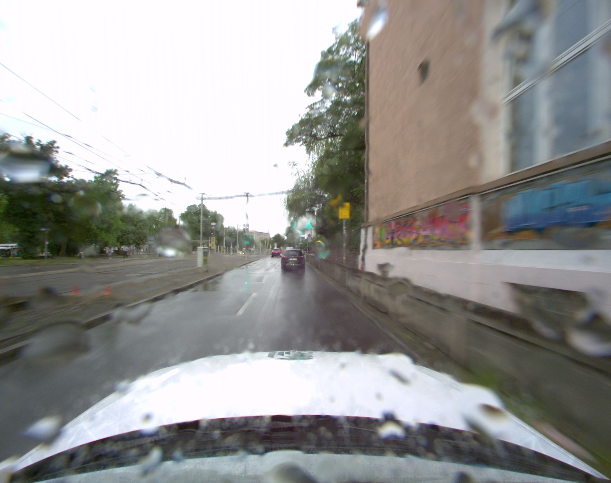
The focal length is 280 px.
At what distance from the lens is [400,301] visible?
5.14 meters

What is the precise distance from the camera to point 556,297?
188 inches

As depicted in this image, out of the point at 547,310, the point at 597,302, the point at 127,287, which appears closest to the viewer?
the point at 597,302

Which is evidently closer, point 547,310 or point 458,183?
point 547,310

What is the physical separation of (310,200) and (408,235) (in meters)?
22.4

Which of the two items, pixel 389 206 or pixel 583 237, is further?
pixel 389 206

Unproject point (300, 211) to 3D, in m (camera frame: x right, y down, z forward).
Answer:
(-0.65, -3.18, 30.08)

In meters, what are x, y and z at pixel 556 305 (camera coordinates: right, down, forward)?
(4.04, 1.02, 4.76)

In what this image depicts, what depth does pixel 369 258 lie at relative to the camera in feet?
46.3

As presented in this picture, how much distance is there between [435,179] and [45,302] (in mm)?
11711

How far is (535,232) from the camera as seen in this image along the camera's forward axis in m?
4.99

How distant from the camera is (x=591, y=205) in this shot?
4.11 meters

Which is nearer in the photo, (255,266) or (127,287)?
(127,287)

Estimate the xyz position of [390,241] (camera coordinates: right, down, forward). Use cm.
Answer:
(335, 1, 1137)

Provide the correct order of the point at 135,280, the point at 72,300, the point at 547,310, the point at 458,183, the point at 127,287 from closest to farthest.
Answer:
the point at 547,310 → the point at 458,183 → the point at 72,300 → the point at 127,287 → the point at 135,280

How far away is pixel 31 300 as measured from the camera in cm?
716

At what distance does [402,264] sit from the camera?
10.00 metres

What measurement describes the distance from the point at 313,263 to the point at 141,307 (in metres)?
17.0

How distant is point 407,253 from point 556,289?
505 centimetres

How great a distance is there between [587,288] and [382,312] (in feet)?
10.4

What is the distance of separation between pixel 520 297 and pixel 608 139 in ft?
9.18

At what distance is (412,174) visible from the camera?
975 cm

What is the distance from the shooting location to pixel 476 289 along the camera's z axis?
20.9 ft
